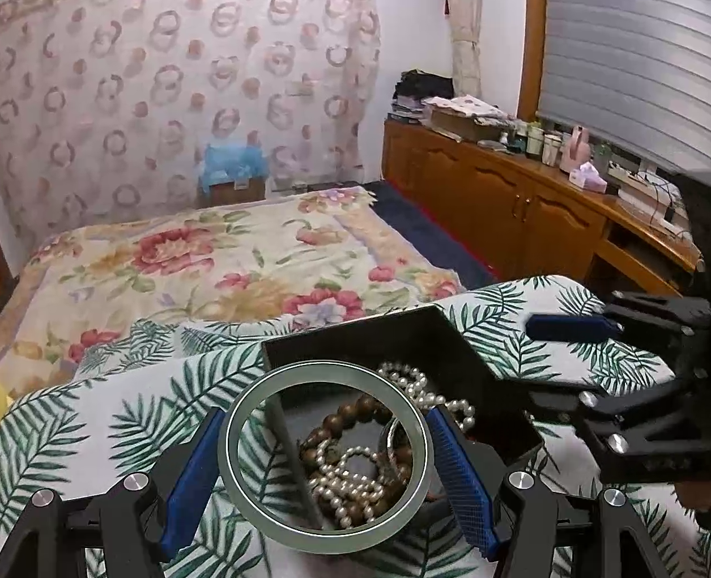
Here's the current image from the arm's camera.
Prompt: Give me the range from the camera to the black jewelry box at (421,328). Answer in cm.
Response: The black jewelry box at (421,328) sits about 25.1 centimeters away.

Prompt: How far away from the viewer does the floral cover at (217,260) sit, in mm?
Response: About 935 millimeters.

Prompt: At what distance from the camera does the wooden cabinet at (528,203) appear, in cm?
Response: 132.9 centimeters, roughly.

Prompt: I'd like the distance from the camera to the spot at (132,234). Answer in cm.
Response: Close to 103.3 centimeters.

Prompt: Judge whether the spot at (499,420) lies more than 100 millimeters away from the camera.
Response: Yes

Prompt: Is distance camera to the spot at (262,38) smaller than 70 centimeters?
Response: No

